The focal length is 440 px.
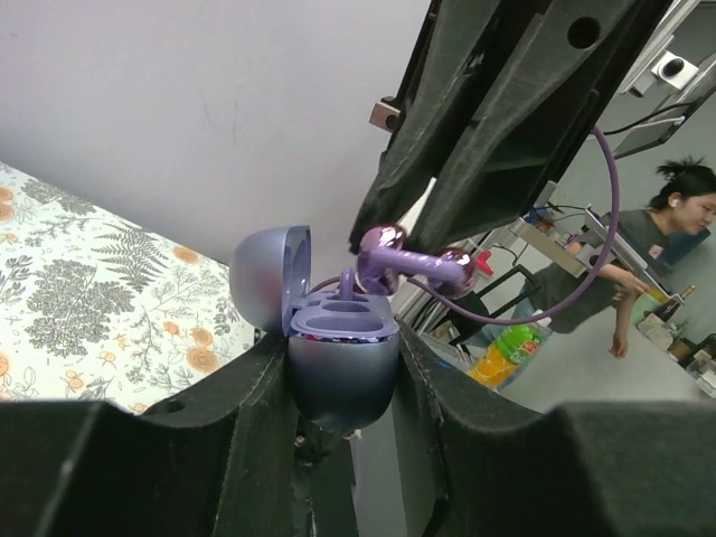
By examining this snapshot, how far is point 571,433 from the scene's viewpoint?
1.38 inches

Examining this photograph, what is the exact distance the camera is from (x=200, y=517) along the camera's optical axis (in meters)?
0.06

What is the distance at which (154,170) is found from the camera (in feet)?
2.20

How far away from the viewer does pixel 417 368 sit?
0.319ft

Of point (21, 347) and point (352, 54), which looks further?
point (352, 54)

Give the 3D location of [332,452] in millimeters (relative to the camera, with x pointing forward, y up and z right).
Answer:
(520, -214, -19)

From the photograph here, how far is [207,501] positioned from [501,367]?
2.627 ft

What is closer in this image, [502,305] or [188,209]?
[188,209]

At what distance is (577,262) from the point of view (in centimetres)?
83.9

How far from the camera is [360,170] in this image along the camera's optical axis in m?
0.72

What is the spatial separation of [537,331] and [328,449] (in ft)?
1.51

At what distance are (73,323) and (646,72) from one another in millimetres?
865

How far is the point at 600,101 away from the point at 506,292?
6.740 ft

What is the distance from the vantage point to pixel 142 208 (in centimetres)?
69.7

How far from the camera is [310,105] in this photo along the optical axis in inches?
25.86

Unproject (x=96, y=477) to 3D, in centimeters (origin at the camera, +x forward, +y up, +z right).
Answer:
(3.7, -1.7, -2.1)

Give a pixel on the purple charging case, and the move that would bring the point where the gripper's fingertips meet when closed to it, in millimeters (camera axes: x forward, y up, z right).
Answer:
(341, 358), offset (-53, -1, 0)
